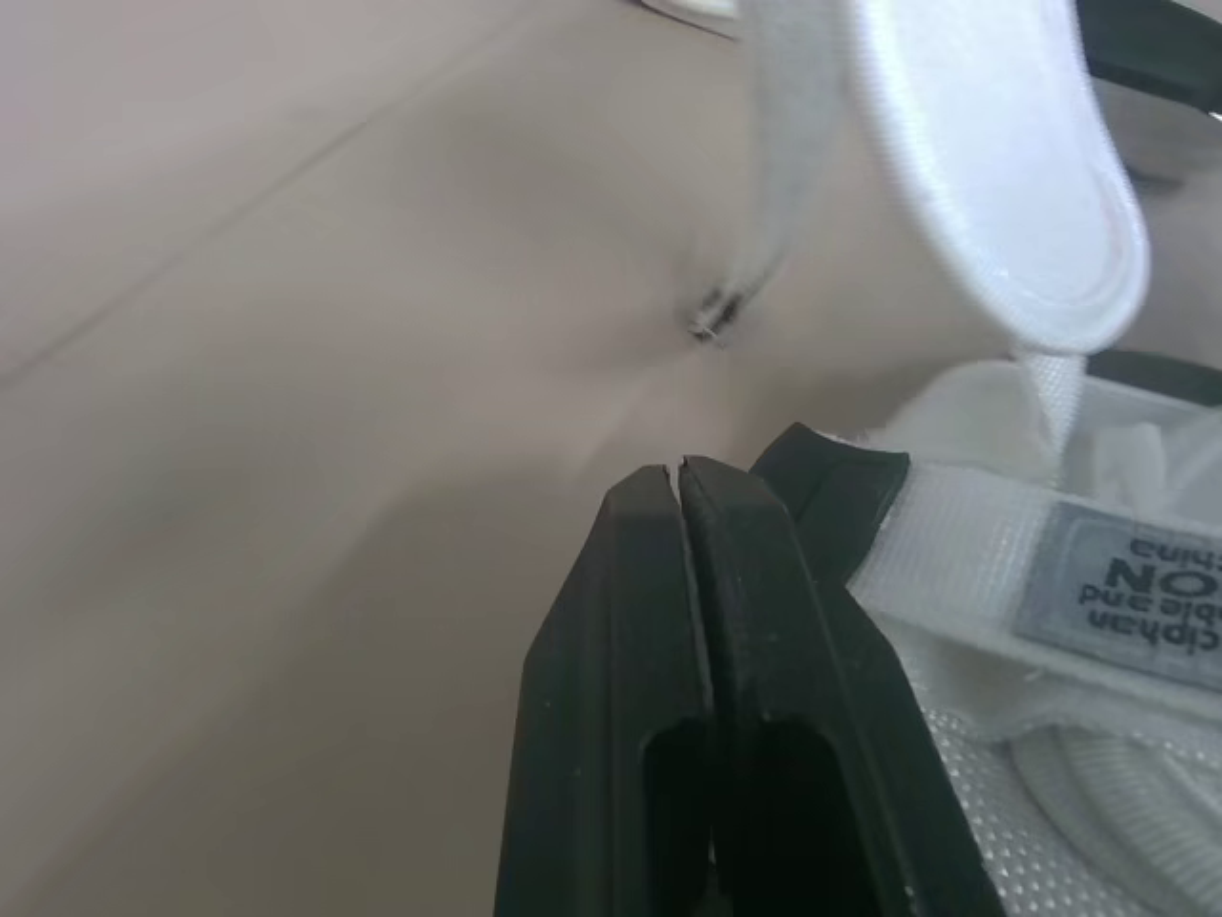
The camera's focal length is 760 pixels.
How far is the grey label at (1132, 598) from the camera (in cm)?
7.5
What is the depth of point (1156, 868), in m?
0.08
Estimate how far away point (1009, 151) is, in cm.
9.6
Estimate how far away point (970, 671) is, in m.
0.08
